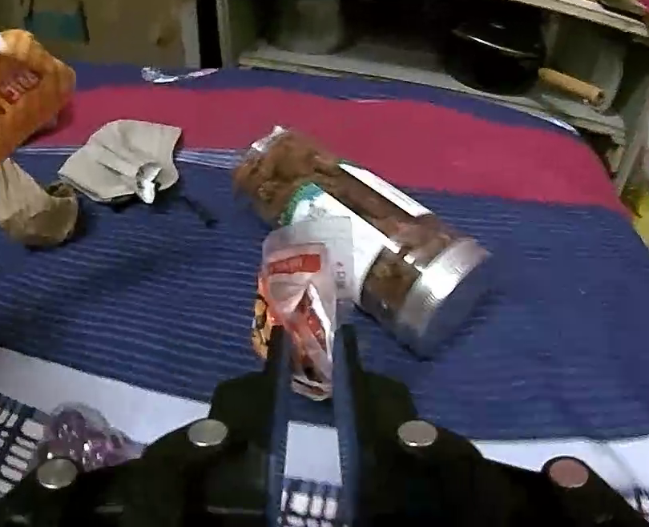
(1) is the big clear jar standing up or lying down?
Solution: it's lying on its side.
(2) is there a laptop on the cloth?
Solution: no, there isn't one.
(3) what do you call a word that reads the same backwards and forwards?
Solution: a palindrome
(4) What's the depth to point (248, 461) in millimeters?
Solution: 75 mm, roughly.
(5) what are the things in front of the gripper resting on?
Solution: they're on a striped cloth that's mostly blue, with red and white bands.
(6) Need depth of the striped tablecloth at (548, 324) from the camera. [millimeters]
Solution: I'd say 238 mm.
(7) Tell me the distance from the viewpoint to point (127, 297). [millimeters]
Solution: Point (127, 297) sits about 247 mm away.
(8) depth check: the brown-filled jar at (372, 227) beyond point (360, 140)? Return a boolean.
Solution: False
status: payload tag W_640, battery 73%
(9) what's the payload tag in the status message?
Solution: the payload tag is W_640.
